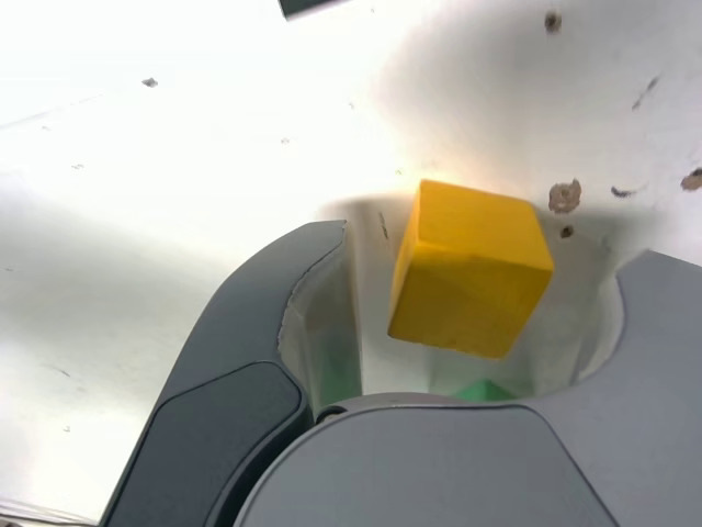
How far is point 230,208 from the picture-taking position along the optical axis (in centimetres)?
16.9

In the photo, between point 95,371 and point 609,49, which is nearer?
point 609,49

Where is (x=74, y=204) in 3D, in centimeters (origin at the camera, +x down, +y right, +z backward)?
(-2.5, -11.7, -18.1)

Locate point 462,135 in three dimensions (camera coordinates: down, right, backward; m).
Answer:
(-0.042, 0.037, -0.138)

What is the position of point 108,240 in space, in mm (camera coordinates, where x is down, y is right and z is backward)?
(-10, -107, -190)

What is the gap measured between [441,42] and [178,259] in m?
0.138

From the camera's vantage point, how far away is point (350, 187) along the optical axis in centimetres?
15.5

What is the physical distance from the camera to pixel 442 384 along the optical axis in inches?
8.41

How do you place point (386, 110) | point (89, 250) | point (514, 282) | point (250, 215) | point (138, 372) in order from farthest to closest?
point (138, 372), point (89, 250), point (250, 215), point (386, 110), point (514, 282)

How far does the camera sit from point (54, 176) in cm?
17.3

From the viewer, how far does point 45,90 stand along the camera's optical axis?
151 millimetres

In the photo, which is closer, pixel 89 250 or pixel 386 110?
pixel 386 110

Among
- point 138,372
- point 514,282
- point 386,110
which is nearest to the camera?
point 514,282

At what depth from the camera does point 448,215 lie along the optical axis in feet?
0.425

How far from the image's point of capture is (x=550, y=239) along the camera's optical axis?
0.510 ft

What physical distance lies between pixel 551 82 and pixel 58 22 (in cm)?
15.5

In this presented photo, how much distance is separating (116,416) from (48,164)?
0.614ft

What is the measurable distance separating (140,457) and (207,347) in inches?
0.86

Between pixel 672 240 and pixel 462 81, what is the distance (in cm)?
9.4

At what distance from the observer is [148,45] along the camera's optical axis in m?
0.136

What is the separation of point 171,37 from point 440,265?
10.9cm

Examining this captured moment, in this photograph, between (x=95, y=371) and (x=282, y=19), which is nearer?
(x=282, y=19)

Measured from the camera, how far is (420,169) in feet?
0.484
